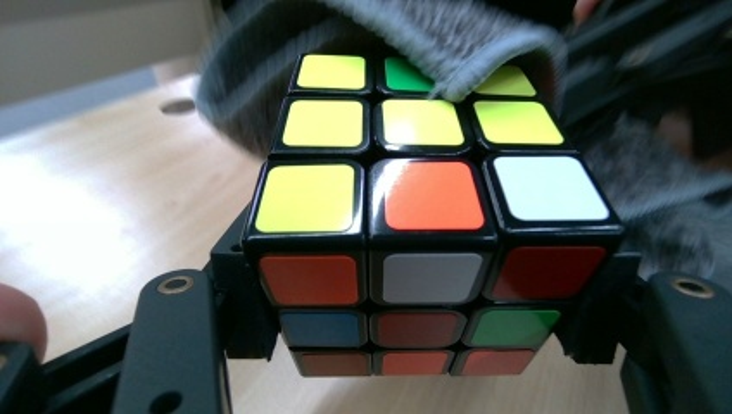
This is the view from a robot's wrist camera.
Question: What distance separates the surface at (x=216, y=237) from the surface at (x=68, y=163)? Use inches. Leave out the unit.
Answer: 8.3

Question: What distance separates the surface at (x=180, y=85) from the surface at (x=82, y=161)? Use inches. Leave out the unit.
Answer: 8.1

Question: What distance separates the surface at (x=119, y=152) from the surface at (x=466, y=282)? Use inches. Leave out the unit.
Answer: 16.5

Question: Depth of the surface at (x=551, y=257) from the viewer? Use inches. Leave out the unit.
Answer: 2.6

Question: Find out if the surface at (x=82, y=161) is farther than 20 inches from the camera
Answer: no

